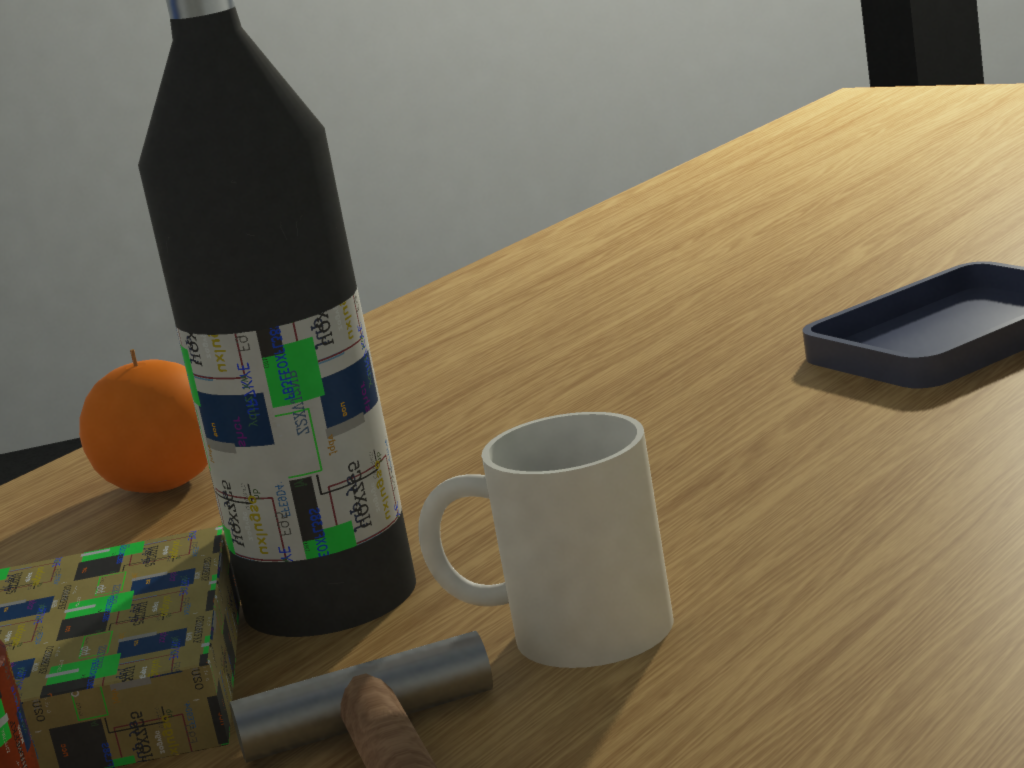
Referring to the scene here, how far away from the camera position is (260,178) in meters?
0.849

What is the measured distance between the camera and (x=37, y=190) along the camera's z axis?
3750mm

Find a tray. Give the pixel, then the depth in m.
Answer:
(926, 328), 1.185 m

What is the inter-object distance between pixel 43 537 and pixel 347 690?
1.205ft

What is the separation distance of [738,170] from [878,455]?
0.713 m

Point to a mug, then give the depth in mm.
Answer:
[566, 539], 819 mm

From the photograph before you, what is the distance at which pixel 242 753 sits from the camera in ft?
2.671

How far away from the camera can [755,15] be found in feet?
12.691

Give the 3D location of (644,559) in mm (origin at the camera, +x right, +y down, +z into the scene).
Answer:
(58, 77, 836)

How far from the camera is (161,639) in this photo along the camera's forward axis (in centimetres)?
84.5

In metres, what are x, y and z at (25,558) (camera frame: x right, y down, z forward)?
(-0.276, 0.099, 1.081)

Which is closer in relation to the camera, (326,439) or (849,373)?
(326,439)

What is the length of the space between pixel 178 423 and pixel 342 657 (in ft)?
0.890

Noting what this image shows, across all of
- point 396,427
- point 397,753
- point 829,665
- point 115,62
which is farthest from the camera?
point 115,62

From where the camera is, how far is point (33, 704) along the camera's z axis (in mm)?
811

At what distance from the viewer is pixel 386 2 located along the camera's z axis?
3.748 meters

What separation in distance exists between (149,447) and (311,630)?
23.6cm

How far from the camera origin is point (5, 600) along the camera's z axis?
0.919 metres

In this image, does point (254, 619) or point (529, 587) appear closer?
point (529, 587)
